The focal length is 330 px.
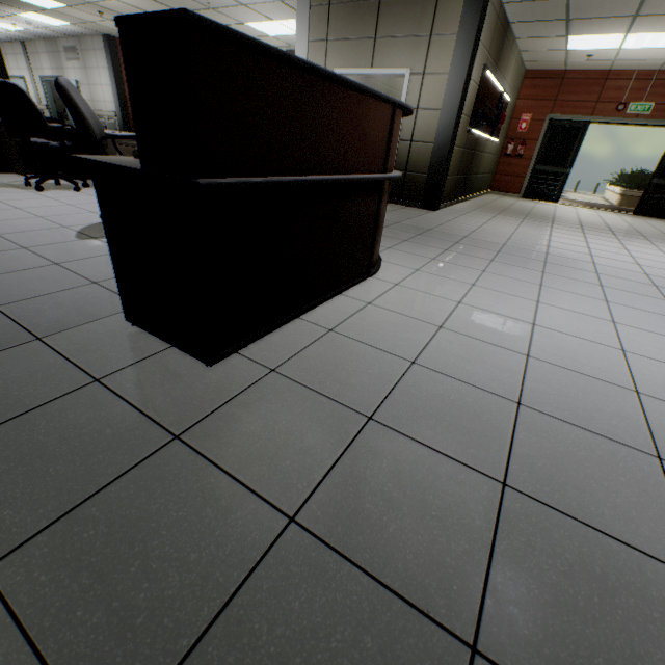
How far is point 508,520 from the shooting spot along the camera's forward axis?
3.28ft

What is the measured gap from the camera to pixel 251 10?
729cm

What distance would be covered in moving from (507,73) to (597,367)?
354 inches

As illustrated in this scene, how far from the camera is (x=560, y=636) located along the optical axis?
762 mm

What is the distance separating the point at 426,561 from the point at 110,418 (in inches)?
44.4

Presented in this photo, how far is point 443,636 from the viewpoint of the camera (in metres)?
0.74

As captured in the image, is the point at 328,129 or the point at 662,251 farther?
the point at 662,251

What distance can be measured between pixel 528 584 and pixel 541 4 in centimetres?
830

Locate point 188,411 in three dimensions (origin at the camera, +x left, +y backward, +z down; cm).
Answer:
(54, -125, 30)

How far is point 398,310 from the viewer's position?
7.36 feet

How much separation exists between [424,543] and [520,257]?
3815 millimetres

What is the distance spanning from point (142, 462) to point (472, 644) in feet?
3.27

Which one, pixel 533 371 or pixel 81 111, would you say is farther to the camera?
pixel 81 111

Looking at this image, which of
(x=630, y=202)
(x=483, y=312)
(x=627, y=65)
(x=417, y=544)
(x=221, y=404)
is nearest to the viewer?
(x=417, y=544)

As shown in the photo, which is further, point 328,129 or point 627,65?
point 627,65

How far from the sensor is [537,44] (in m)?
7.38

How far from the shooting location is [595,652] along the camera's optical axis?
2.44 feet

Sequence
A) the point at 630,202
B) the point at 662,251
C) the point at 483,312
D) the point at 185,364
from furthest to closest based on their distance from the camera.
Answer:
the point at 630,202 → the point at 662,251 → the point at 483,312 → the point at 185,364

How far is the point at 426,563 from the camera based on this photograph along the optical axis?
87cm

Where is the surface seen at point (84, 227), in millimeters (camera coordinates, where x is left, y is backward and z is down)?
(2406, -3229, -1024)

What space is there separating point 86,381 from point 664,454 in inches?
90.9

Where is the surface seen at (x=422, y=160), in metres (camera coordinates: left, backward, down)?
(-1.66, -6.15, -3.18)

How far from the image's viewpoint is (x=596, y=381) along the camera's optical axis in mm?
1708
